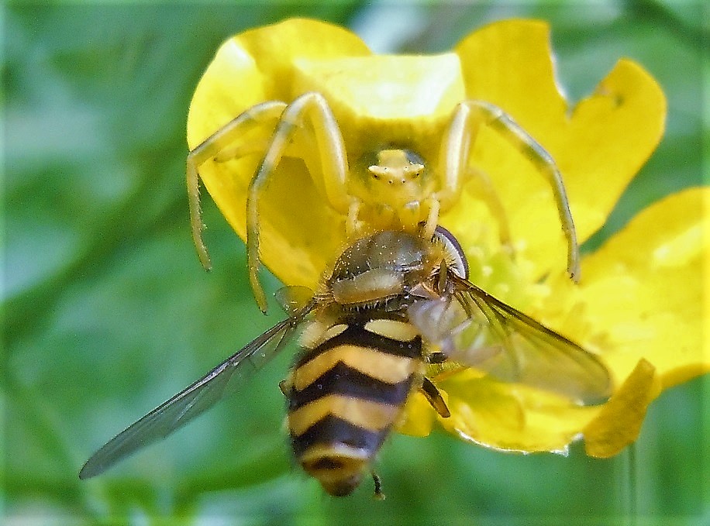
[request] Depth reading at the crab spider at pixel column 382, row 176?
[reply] roughly 1.9 in
